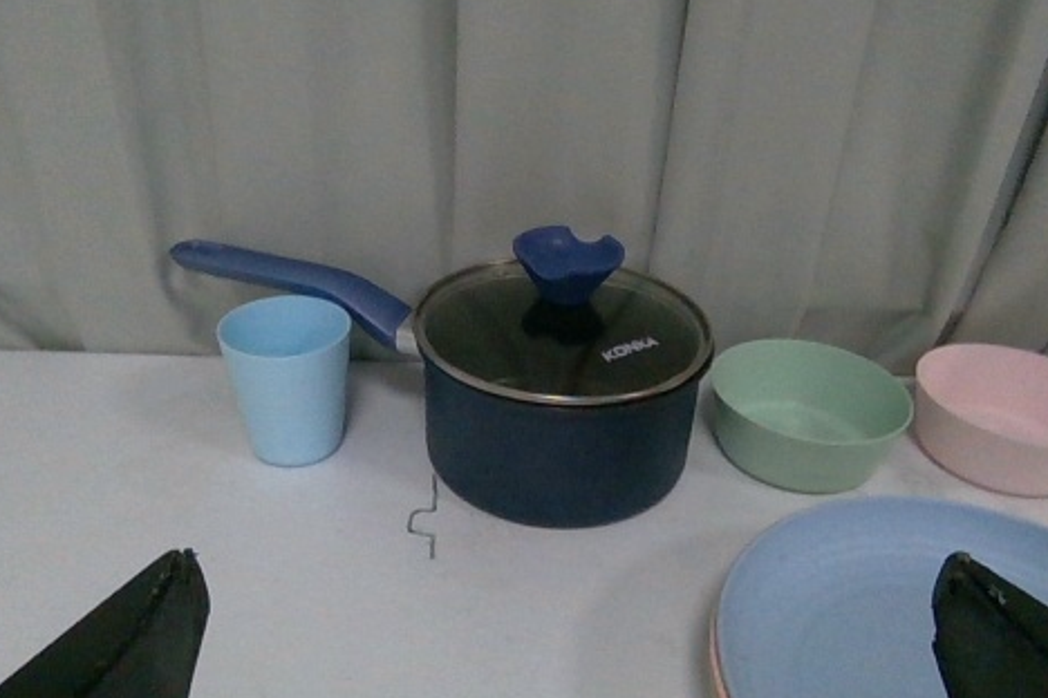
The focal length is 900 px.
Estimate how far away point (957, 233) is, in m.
0.568
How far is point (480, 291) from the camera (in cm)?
54.5
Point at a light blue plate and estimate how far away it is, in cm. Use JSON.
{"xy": [825, 602], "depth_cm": 44.2}
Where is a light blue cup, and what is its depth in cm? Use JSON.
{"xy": [269, 374], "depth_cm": 49.7}
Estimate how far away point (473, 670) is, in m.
0.411
